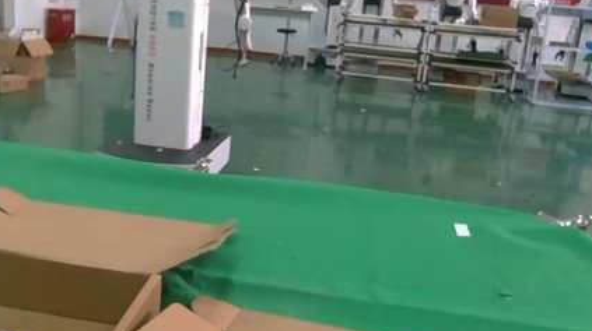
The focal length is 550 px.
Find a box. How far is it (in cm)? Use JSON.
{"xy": [496, 16], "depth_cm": 623.8}
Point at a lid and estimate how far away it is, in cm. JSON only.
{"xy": [73, 235], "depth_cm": 59.8}
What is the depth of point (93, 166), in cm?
82.2
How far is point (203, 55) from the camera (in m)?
2.651
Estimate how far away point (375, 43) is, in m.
6.469
